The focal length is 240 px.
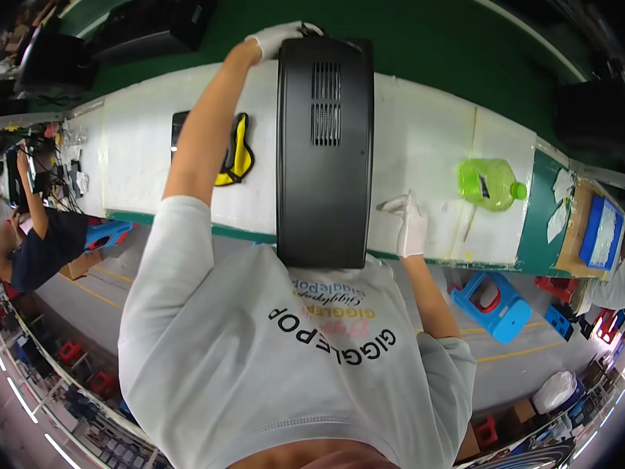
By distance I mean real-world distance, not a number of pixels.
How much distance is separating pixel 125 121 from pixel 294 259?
0.667 m

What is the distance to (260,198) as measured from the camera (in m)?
0.531

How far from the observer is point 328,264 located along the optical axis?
0.354m

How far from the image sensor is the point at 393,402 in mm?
173

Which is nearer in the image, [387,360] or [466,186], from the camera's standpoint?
[387,360]

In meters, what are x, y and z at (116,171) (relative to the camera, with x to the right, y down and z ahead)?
(-0.604, -0.197, 0.538)

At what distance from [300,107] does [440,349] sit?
15.41 inches

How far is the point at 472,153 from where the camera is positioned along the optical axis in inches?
18.26

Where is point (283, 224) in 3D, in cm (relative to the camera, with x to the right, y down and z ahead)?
(-4.1, -1.4, 34.6)

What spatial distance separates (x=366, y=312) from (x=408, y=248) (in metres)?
0.138

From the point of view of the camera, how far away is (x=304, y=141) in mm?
306

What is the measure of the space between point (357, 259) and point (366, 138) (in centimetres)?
17.5

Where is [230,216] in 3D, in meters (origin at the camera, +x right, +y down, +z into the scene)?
(-0.193, -0.044, 0.545)

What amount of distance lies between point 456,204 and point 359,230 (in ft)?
1.106

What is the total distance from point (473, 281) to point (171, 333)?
58.68 inches

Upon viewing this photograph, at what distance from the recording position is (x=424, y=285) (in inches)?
13.61

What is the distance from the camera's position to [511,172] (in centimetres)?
34.3

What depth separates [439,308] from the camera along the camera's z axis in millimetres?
333

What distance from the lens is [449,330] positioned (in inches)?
12.68
